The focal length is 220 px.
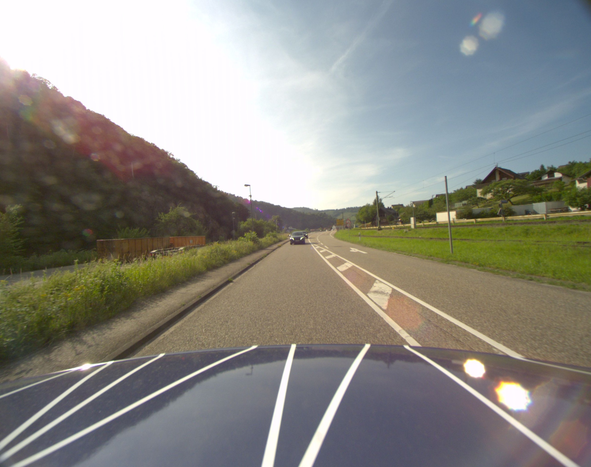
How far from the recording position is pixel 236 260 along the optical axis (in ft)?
41.2

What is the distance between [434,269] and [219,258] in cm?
986

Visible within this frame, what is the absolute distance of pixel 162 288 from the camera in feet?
19.8

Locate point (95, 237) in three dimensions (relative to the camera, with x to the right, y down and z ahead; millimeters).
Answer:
(-70765, 1484, 76901)

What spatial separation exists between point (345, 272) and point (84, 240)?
3770 inches

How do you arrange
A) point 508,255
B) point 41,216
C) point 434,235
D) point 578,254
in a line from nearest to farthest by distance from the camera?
point 578,254 → point 508,255 → point 434,235 → point 41,216

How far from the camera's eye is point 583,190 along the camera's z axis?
30627mm

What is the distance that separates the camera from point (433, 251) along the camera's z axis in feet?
39.1

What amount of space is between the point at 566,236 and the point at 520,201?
5501cm

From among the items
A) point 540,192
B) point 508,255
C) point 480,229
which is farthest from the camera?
point 540,192

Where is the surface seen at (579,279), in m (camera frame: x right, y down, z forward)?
(7.01, 1.13, 5.44)

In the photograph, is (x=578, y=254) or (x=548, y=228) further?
(x=548, y=228)

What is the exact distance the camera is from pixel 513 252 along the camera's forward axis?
30.7 ft

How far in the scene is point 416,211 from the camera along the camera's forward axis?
59.0 metres

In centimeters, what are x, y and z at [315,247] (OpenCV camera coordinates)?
(211, 144, 2318)

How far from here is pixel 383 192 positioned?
1680 inches

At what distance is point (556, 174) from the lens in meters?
58.6

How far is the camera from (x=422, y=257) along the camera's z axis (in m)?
11.2

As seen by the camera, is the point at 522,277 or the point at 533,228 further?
the point at 533,228

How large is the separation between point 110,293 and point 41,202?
9314 cm

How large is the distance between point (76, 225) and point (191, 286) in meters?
91.6

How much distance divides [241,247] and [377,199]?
3405cm

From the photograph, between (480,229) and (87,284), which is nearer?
(87,284)
